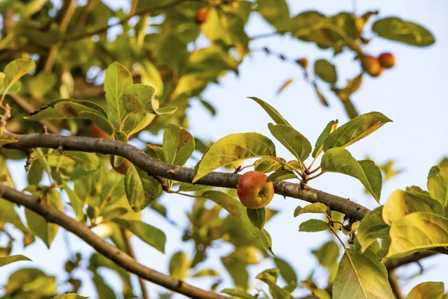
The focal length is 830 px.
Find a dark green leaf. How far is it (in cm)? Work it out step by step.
Location: (234, 152)
Endpoints: (195, 167), (269, 139)
Apparent size = √((269 - 195)² + (167 - 139)²) = 79 px
Physical size ≈ 6.2 cm
Distance from the camera = focal length × physical size / apparent size = 830 × 6.2 / 79 = 65.1 cm
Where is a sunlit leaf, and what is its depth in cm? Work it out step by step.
Location: (74, 112)
Endpoints: (25, 117), (107, 116)
Apparent size = √((107 - 25)² + (117 - 116)²) = 82 px
Physical size ≈ 7.5 cm
Distance from the camera = focal length × physical size / apparent size = 830 × 7.5 / 82 = 75.9 cm
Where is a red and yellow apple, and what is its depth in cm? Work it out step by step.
Location: (254, 190)
Endpoints: (244, 173), (265, 205)
Apparent size = √((265 - 244)² + (205 - 173)²) = 38 px
Physical size ≈ 3.0 cm
Distance from the camera = focal length × physical size / apparent size = 830 × 3.0 / 38 = 65.5 cm
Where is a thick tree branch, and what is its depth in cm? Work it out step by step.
Location: (181, 172)
Endpoints: (13, 136), (366, 211)
Apparent size = √((366 - 13)² + (211 - 136)²) = 361 px
Physical size ≈ 29.8 cm
Distance from the camera = focal length × physical size / apparent size = 830 × 29.8 / 361 = 68.5 cm
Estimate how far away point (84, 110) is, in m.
0.753
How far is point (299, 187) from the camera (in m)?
0.641
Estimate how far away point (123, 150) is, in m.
0.711
